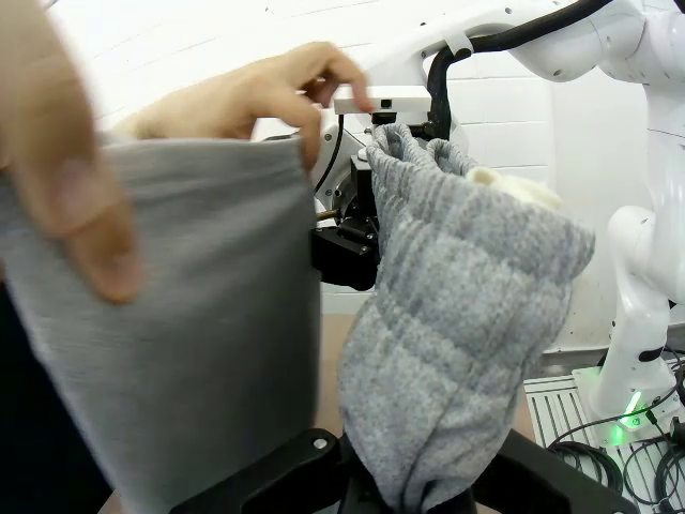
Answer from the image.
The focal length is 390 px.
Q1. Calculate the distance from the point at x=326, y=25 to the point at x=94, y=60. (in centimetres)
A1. 148 cm

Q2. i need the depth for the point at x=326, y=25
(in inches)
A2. 61 in

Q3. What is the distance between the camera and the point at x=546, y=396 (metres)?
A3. 0.69 m

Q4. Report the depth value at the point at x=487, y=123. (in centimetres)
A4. 157 cm

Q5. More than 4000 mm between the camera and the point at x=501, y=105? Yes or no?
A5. no

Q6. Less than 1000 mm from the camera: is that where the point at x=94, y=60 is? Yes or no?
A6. no

